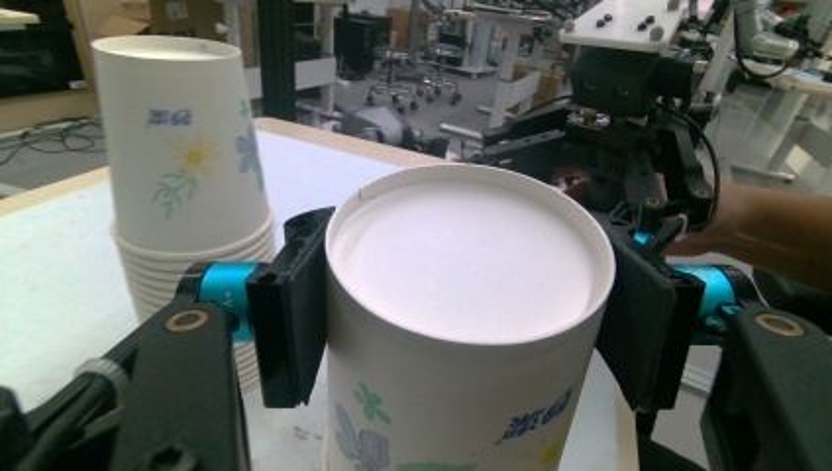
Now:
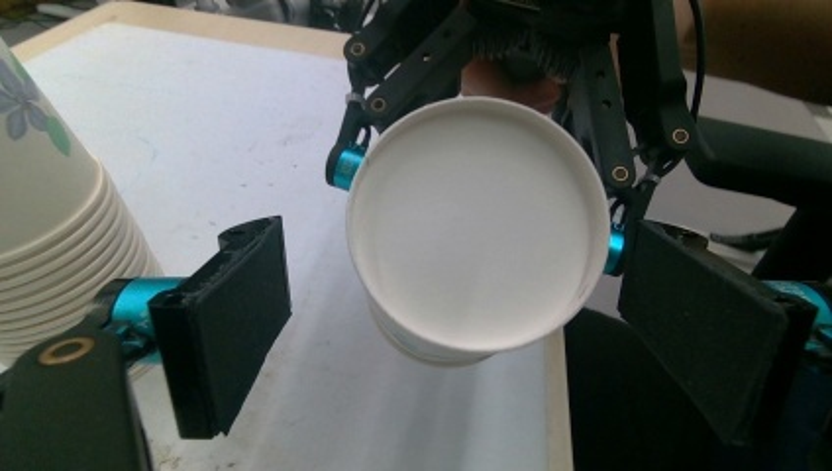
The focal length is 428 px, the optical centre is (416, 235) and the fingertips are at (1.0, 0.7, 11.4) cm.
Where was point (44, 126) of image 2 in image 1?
[257, 169]
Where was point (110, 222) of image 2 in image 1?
[265, 252]
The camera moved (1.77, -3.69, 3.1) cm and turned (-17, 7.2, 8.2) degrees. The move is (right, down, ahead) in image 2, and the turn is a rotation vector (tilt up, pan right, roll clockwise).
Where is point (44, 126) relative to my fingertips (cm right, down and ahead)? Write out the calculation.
Match in image 1: (257, 169)
Lens distortion: small
Corrected for the turn = (257, 169) rotated by (17, -7.2, -8.2) degrees = (155, 52)
Shift in x = 155 - 44 = 111 px
Pixels from centre = 155 - 416 = -261 px
Depth = (focal length × move right - pixels from centre × move ahead) / shift = (428 × 1.77 - (-261) × 3.1) / 111 = (757.56 - (-809.1)) / 111 = 1566.66 / 111 = 14.1 cm
Right of the camera = (x - centre x) × depth / focal length = (44 - 416) × 14.1 / 428 = -12.3 cm
Down from the camera = (y - centre y) × depth / focal length = (126 - 235) × 14.1 / 428 = -3.6 cm
From the fingertips = (right, down, depth) - fingertips = (-12.3, -3.6, 14.1) - (1.0, 0.7, 11.4) = (-13.3, -4.3, 2.7) cm
Would closing now pinch that exact spot? no
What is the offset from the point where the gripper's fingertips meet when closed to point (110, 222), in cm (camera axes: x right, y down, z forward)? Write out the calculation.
Match in image 1: (265, 252)
Lens distortion: small
Corrected for the turn = (265, 252) rotated by (17, -7.2, -8.2) degrees = (191, 148)
Shift in x = 191 - 110 = 81 px
Pixels from centre = 191 - 416 = -225 px
Depth = (focal length × move right - pixels from centre × move ahead) / shift = (428 × 1.77 - (-225) × 3.1) / 81 = (757.56 - (-697.5)) / 81 = 1455.06 / 81 = 18.0 cm
Right of the camera = (x - centre x) × depth / focal length = (110 - 416) × 18.0 / 428 = -12.9 cm
Down from the camera = (y - centre y) × depth / focal length = (222 - 235) × 18.0 / 428 = -0.5 cm
From the fingertips = (right, down, depth) - fingertips = (-12.9, -0.5, 18.0) - (1.0, 0.7, 11.4) = (-13.9, -1.2, 6.6) cm
Would closing now pinch that exact spot? no
